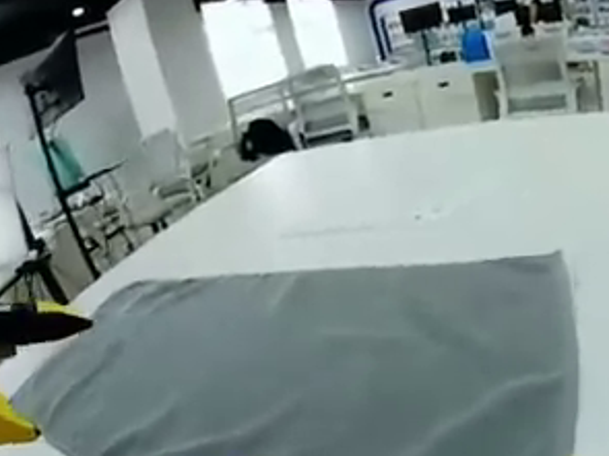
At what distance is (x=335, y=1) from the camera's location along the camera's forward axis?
21.131 ft

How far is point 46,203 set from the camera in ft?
13.308

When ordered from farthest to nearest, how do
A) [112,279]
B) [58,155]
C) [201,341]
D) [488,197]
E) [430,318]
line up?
1. [58,155]
2. [112,279]
3. [488,197]
4. [201,341]
5. [430,318]

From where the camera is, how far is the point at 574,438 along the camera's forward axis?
21.7cm

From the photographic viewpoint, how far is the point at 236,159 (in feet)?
11.513

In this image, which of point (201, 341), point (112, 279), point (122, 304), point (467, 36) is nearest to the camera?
point (201, 341)

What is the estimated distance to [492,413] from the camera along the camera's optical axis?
0.873ft

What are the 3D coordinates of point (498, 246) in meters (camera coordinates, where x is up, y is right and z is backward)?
(-0.019, 0.223, -0.473)

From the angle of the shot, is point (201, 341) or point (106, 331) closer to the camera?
point (201, 341)

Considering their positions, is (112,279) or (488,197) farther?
(112,279)

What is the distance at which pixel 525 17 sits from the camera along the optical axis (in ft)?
10.633

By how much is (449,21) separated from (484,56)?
2.710 m

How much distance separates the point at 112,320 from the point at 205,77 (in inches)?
184.41

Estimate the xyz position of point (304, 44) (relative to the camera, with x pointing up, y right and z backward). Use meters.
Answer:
(2.824, -0.105, -6.363)

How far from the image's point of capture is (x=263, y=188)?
112.3cm

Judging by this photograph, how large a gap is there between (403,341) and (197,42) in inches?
202.09

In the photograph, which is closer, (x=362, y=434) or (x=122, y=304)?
(x=362, y=434)

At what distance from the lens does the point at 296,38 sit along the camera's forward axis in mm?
6267

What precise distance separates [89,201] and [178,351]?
2.323 m

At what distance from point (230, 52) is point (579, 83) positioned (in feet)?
14.898

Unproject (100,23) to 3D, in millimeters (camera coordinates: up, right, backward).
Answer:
(2584, -2697, -4691)

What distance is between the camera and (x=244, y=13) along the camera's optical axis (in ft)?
19.240

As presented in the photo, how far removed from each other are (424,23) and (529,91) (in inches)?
147.02
